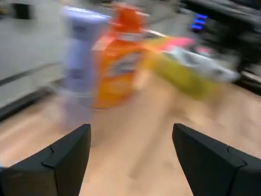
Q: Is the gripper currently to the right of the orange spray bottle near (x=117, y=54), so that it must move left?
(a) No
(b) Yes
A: (b) Yes
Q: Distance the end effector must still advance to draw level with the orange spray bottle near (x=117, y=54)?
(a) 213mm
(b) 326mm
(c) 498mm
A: (a) 213mm
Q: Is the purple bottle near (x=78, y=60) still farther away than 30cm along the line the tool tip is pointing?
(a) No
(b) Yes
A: (a) No
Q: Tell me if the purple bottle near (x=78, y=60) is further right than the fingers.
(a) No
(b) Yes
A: (a) No
